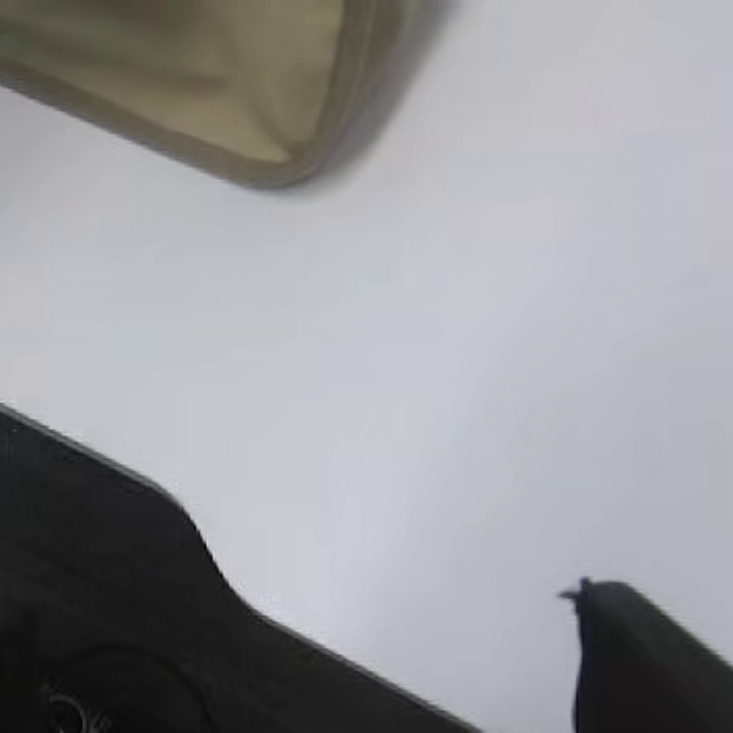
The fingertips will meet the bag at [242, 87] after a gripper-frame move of 1.9 centimetres left, 4.2 centimetres up and 30.7 centimetres forward.
